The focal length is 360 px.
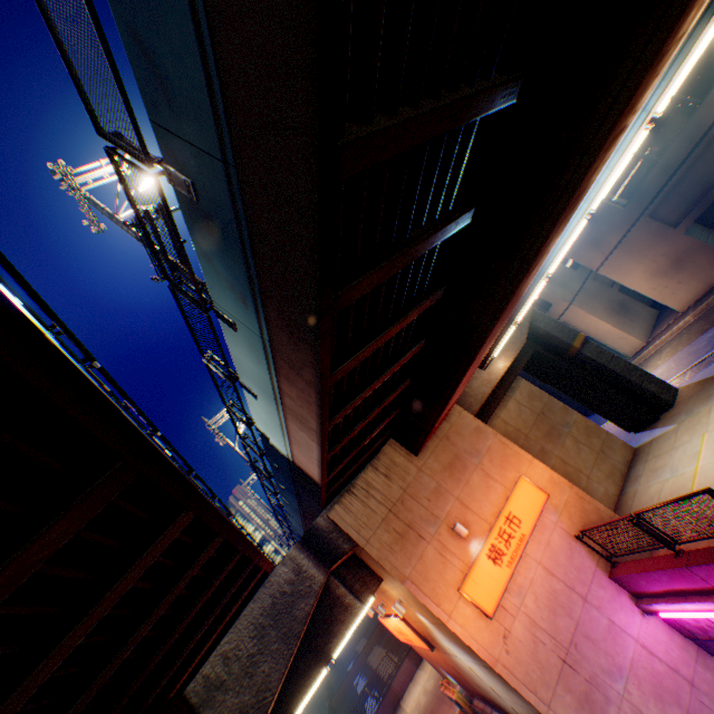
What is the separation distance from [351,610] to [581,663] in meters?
6.61

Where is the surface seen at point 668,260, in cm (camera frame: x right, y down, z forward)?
(1957, -606, 2241)

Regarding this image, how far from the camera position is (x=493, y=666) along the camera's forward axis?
31.7 ft

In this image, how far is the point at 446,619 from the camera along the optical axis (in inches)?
401

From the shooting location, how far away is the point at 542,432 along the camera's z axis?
1723 centimetres

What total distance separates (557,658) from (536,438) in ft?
29.2

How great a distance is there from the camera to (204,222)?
4.64 meters

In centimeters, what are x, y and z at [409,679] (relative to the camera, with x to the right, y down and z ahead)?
(361, 2201, 2433)

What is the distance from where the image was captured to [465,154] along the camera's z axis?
199 inches

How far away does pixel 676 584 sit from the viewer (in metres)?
9.34

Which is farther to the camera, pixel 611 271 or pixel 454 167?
pixel 611 271

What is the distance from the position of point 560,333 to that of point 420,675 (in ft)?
77.1

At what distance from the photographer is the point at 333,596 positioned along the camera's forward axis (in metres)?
11.8

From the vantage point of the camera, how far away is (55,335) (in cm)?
324

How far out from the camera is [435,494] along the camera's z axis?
12211mm

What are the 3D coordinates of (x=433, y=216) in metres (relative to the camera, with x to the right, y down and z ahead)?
(1.20, -2.19, 5.59)

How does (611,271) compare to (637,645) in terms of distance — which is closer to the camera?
(637,645)

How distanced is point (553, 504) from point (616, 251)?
19892mm

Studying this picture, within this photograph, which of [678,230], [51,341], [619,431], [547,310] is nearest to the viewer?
[51,341]

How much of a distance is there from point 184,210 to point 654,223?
89.4 feet

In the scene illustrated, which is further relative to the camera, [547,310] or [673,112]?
[547,310]

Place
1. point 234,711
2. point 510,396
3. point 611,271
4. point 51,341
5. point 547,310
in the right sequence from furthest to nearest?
1. point 547,310
2. point 611,271
3. point 510,396
4. point 234,711
5. point 51,341

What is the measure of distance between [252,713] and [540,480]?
36.0ft
